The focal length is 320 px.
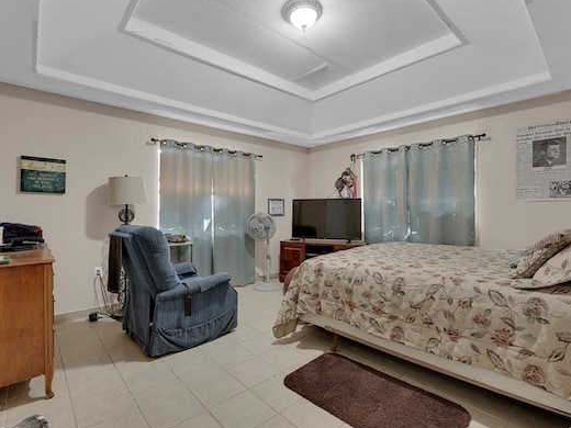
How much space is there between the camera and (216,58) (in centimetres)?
290

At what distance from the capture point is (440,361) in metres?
1.98

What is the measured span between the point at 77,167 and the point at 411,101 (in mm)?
3763

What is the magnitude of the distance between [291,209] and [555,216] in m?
3.41

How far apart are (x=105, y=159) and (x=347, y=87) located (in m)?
2.78

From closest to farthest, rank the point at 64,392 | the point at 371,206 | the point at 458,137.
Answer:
the point at 64,392
the point at 458,137
the point at 371,206

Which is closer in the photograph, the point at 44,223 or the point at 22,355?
the point at 22,355

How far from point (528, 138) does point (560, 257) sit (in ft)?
7.16

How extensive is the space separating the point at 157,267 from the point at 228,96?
7.18 feet

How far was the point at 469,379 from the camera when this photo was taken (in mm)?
1872

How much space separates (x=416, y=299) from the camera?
2.04m

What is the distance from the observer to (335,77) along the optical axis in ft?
11.3

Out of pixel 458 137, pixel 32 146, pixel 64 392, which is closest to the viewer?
pixel 64 392

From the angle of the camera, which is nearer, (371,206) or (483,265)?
(483,265)

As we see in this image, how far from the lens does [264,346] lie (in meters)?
2.64

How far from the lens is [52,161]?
3055mm

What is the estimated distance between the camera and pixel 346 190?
4.94 metres

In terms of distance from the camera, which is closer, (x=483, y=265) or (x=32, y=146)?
(x=483, y=265)

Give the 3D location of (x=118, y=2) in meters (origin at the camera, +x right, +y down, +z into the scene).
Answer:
(-1.10, -1.38, 2.03)

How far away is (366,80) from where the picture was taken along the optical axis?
3.31 metres

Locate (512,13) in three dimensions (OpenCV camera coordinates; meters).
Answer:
(1.54, -1.37, 2.16)

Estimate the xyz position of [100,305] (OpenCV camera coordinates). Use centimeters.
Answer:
(-200, 99, 338)

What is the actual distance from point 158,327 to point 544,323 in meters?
2.39
